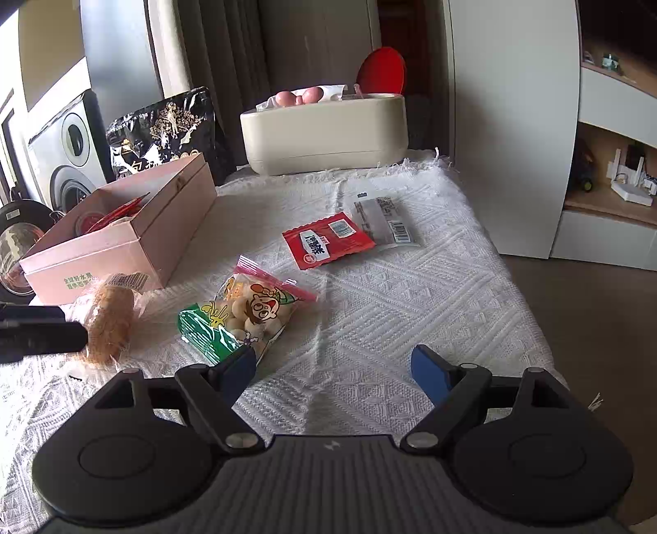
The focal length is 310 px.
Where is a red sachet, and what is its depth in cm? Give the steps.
Location: (326, 242)
Edge pixels: (291, 252), (361, 229)
Size in the image = √((361 - 291)² + (252 - 229)²) = 74 px
Real size ≈ 6.2 cm
Depth = focal length · real size / size in the image = 310 · 6.2 / 74 = 26.0 cm
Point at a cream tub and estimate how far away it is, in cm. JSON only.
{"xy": [324, 135], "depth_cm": 38.3}
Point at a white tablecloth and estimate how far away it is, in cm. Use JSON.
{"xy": [411, 308], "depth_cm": 19.1}
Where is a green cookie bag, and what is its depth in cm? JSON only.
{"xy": [242, 316], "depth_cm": 17.9}
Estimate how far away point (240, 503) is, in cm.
3.7
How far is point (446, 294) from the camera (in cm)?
19.7
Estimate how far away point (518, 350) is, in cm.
15.1
